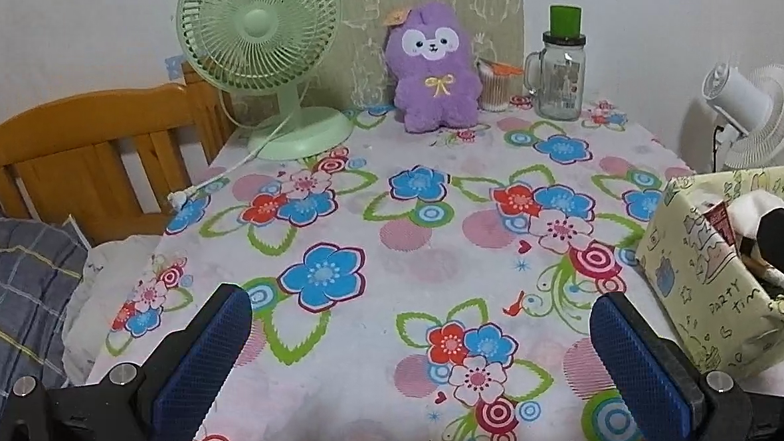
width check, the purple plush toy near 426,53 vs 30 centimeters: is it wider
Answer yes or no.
No.
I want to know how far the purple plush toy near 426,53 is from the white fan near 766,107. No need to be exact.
Approx. 73 centimeters.
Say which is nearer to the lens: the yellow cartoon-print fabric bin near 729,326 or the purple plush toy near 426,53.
The yellow cartoon-print fabric bin.
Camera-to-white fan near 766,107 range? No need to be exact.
Approx. 63 centimeters.
